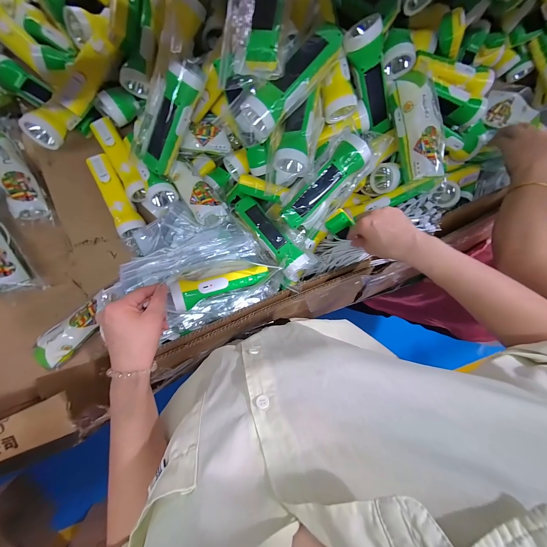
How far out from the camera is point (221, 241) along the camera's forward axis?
0.429 m

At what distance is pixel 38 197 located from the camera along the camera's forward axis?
0.435 meters

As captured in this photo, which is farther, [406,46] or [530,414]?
[406,46]

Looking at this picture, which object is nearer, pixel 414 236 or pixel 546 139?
pixel 414 236

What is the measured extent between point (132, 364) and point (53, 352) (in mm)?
307

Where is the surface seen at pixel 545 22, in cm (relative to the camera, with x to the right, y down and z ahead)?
(60.5, -55.6, 51.3)

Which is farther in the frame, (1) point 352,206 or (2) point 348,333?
(1) point 352,206

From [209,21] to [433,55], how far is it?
0.387m

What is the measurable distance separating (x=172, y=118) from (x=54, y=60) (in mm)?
228

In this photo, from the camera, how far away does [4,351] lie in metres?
0.462

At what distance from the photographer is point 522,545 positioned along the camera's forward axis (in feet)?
0.362

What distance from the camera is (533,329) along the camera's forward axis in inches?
10.18

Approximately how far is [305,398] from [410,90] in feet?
1.574

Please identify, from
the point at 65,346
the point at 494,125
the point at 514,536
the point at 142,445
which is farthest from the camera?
the point at 494,125

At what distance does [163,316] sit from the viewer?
0.991 feet

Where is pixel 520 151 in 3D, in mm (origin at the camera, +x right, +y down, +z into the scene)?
(434, -213, 405)

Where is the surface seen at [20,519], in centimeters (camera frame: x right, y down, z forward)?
(-105.9, 103.1, 96.8)

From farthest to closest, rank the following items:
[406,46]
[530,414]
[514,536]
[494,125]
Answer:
[494,125] → [406,46] → [530,414] → [514,536]

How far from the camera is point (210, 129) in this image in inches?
15.98

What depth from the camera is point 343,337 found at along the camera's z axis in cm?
37.8

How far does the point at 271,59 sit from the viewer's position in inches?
11.10

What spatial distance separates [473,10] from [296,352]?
0.641 meters

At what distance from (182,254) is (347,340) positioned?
32.0 centimetres
